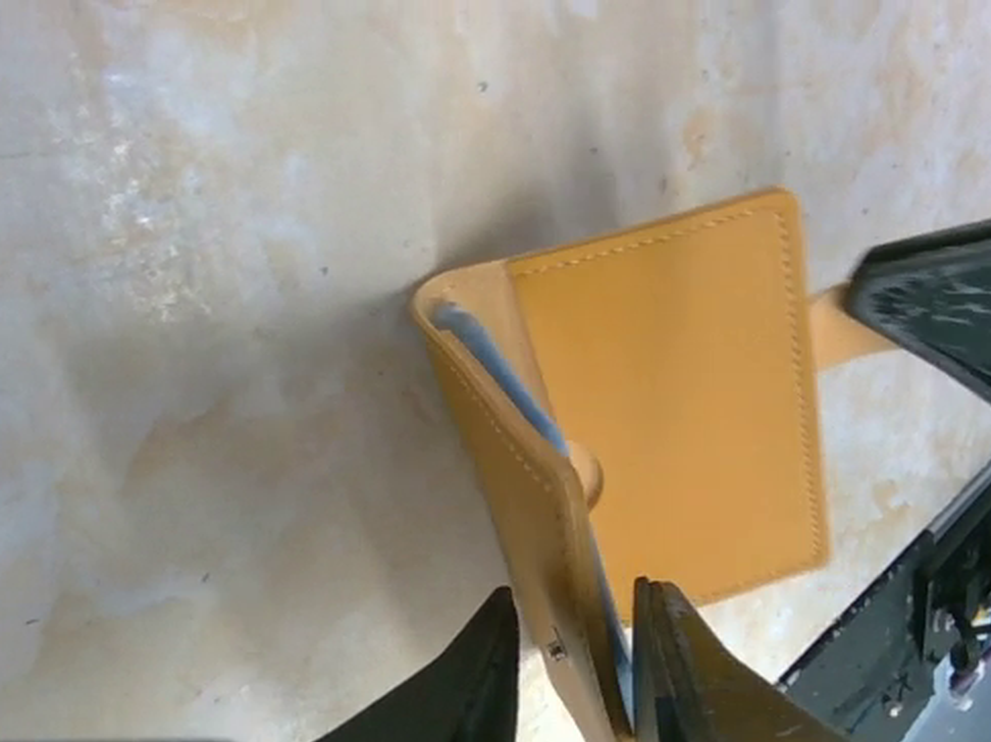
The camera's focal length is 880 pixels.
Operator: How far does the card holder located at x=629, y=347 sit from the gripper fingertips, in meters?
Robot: The card holder located at x=629, y=347 lies roughly 0.071 meters from the fingertips.
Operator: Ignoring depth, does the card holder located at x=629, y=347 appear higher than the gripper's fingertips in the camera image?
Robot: Yes.
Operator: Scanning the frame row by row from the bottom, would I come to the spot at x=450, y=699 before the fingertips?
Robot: Yes.
